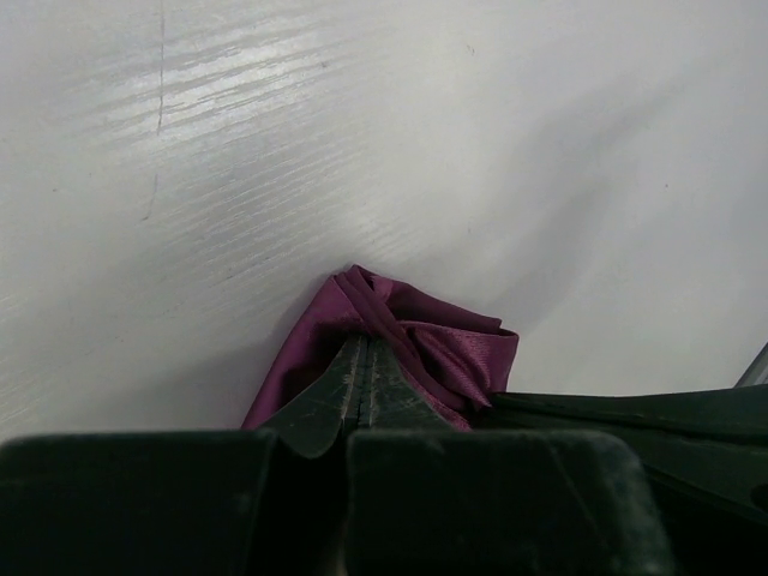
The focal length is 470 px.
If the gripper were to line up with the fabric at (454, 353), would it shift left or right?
Right.
